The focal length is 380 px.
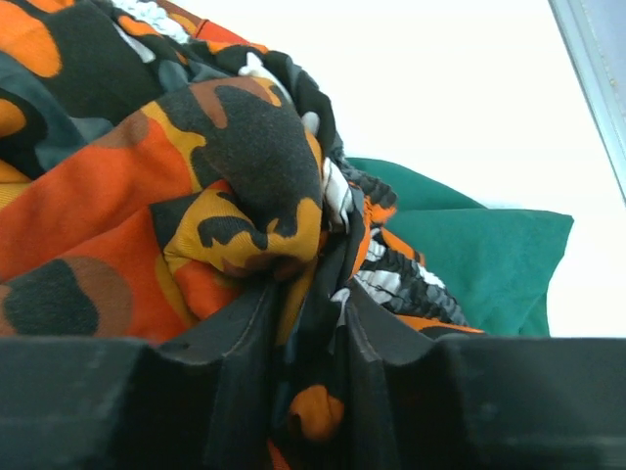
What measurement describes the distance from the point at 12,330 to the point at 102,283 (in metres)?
0.021

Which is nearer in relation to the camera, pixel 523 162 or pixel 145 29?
pixel 145 29

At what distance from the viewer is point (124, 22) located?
0.132 metres

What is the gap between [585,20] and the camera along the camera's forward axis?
0.242 meters

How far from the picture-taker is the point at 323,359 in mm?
105

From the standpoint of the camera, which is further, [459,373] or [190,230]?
[190,230]

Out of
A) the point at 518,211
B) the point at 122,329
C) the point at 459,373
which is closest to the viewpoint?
the point at 459,373

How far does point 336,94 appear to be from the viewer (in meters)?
0.224

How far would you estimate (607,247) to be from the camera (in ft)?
0.782

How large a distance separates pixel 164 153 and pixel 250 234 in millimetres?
37

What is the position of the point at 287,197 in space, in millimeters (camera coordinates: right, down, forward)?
(-8, -10, 108)

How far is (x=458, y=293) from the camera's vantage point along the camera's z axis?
0.200 m

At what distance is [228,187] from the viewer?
11.4 cm

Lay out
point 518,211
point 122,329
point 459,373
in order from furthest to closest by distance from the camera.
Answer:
point 518,211
point 122,329
point 459,373

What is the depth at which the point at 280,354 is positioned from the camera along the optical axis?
107mm

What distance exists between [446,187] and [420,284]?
0.282 ft

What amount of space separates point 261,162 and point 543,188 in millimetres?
201

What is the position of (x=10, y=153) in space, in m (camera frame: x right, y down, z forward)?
(-0.098, -0.026, 0.123)

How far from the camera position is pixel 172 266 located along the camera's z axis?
11.0 centimetres

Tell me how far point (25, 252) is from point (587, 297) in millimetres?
286

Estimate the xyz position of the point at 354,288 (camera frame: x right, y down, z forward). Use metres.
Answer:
(0.013, 0.017, 0.120)

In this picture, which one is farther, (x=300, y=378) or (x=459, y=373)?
(x=300, y=378)

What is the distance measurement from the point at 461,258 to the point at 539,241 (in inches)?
2.03
